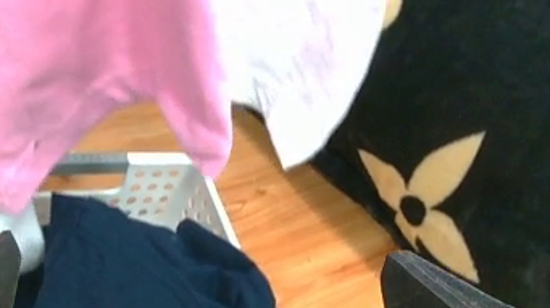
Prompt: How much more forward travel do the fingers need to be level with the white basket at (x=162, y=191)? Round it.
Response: 10 in

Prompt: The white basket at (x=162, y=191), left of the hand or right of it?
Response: Left

